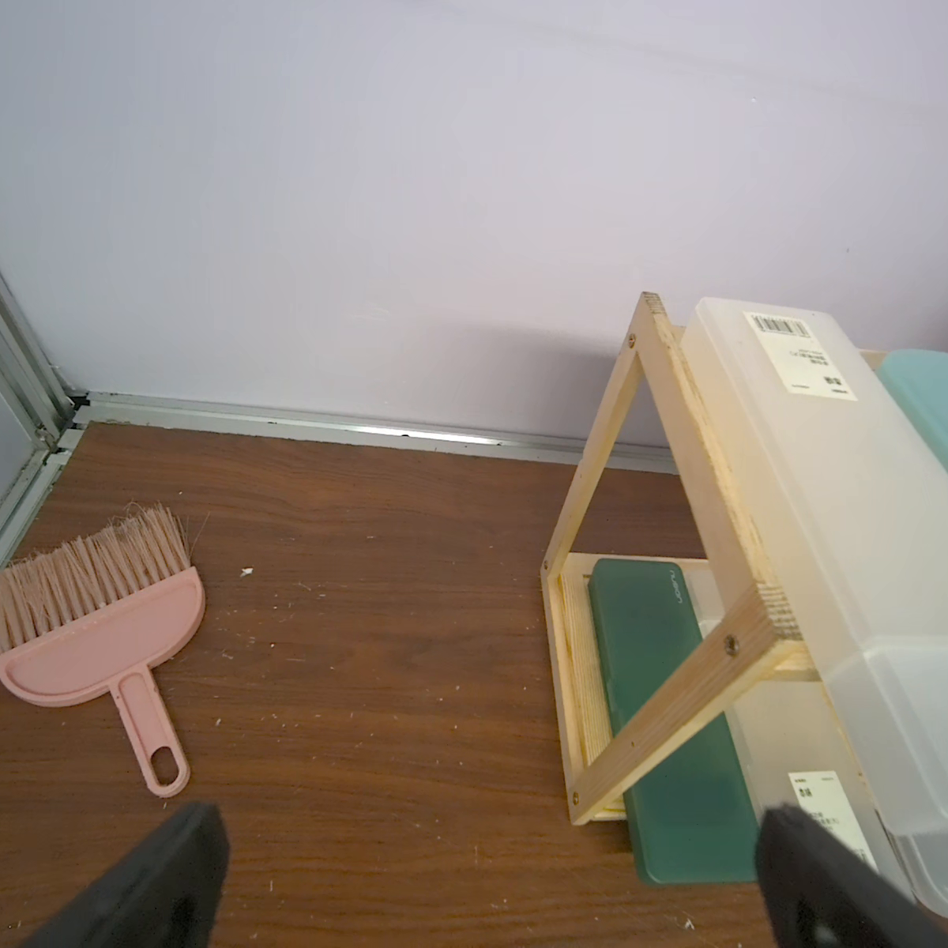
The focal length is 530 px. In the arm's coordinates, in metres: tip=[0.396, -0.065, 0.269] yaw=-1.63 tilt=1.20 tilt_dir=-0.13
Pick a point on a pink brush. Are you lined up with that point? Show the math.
Pink brush: pixel (95, 641)
Where the gripper would land if lowered straight down: (408, 939)
Gap right in the picture: about -0.218 m
Gap up in the picture: about 0.140 m
Picture right, in the arm's axes = (cos(yaw), sin(yaw)) = (cos(-1.63), sin(-1.63)) = (-0.059, -0.998)
Picture up, in the arm's axes = (-sin(yaw), cos(yaw)) = (0.998, -0.059)
Move = gap right * picture right + gap up * picture up = -0.218 * (-0.059, -0.998) + 0.140 * (0.998, -0.059) = (0.153, 0.209) m
New position = tip + move = (0.396, -0.065) + (0.153, 0.209) = (0.549, 0.144) m
Distance to move = sqrt(0.153^2 + 0.209^2) = 0.259 m
Lined up (within 0.02 m)? 0.259 >= 0.02, so no
